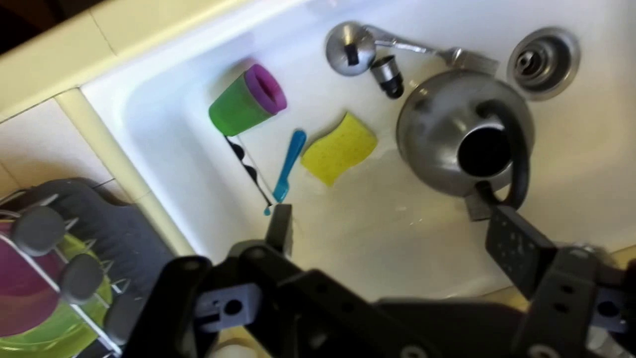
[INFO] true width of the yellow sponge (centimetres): 6.9
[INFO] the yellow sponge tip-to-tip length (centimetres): 11.8
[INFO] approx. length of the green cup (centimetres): 11.2
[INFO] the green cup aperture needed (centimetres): 6.5
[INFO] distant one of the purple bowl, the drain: drain
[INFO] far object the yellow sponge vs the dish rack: yellow sponge
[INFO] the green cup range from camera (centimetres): 50.7
